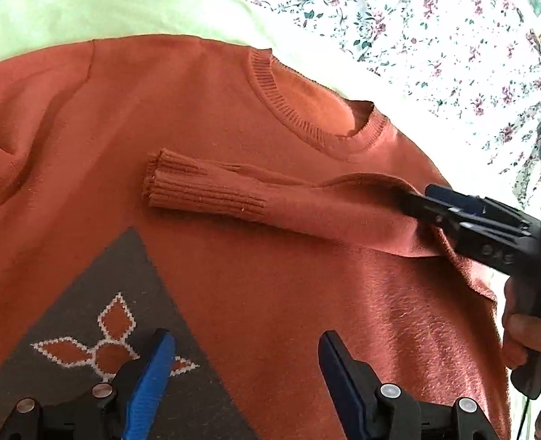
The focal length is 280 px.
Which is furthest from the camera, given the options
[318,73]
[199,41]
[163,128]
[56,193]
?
[318,73]

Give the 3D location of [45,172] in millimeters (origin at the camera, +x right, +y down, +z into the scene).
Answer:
(-135, -35, 132)

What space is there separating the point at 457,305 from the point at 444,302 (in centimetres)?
2.5

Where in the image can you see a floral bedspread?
(413, 21)

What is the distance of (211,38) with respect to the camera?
0.916ft

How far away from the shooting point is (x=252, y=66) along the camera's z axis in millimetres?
266

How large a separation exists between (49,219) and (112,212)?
0.038 m

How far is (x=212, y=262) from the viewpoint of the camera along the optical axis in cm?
16.2

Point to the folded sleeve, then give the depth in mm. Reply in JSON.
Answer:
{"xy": [374, 218], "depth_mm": 201}

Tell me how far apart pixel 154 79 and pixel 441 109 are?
0.537m

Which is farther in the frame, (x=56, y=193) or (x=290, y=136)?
(x=290, y=136)

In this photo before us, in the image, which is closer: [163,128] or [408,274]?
[163,128]

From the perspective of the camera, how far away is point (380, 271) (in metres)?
0.234

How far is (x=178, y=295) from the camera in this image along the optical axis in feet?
0.464

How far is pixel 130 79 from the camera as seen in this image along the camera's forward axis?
192mm

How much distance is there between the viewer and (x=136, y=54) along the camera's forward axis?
206 millimetres

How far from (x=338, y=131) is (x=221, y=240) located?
8.30 inches

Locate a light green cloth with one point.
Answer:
(78,8)

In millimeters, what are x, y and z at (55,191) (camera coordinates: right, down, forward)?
(-123, -22, 130)

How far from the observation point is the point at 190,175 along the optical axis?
170mm
